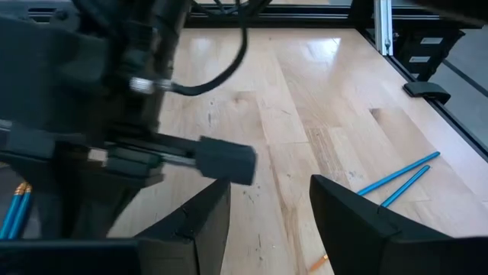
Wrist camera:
After a horizontal flip of the picture, would the blue shaft at pixel [435, 155] sit further to the right or left than the blue brush stick at pixel [19, 221]?
=> left
If this photo were flipped horizontally, which side of the blue brush stick at pixel [19, 221] would the blue shaft at pixel [435, 155] appear on, left or right?
=> left
